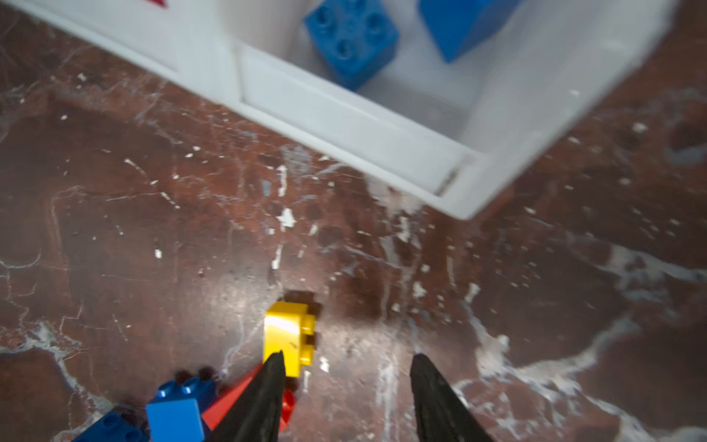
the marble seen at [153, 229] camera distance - 150mm
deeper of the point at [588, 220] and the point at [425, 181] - The point at [588, 220]
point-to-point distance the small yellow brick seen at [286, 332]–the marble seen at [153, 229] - 101mm
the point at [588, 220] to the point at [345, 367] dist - 148mm
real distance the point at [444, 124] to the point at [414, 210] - 44mm
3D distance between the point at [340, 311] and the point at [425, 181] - 84mm
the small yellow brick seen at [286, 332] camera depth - 129mm
